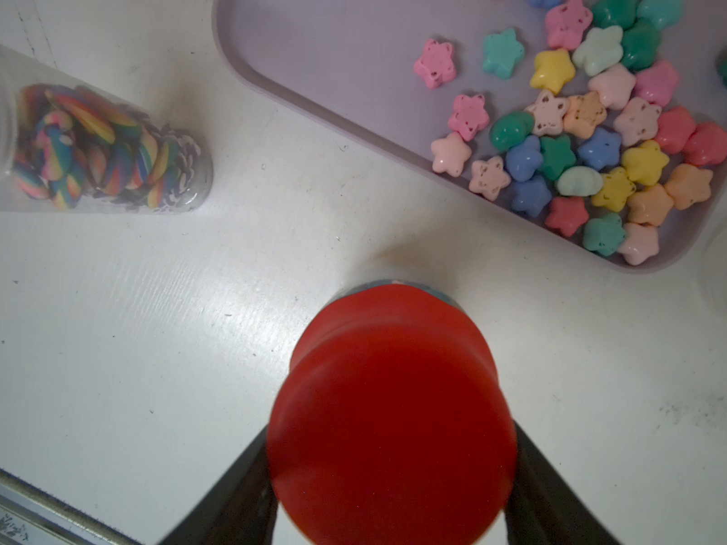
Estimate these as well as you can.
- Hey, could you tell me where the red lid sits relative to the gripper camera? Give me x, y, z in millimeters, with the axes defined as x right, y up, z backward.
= 3, -36, -70
